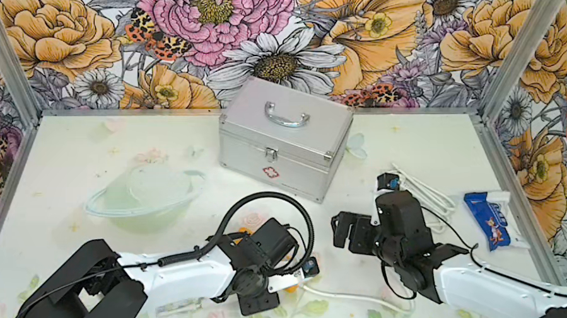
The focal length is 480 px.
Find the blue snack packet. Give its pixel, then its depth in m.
(491, 218), 1.000 m
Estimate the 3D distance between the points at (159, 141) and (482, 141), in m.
0.81
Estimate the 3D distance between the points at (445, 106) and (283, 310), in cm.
73.7
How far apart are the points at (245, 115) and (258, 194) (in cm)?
27.6
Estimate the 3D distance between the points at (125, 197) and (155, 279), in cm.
58.1
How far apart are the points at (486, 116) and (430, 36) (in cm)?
31.5
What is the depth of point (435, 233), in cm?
100.4
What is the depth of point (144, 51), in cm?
113.5
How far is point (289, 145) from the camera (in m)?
0.96
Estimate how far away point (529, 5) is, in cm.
104.7
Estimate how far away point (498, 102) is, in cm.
123.2
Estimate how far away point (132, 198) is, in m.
1.07
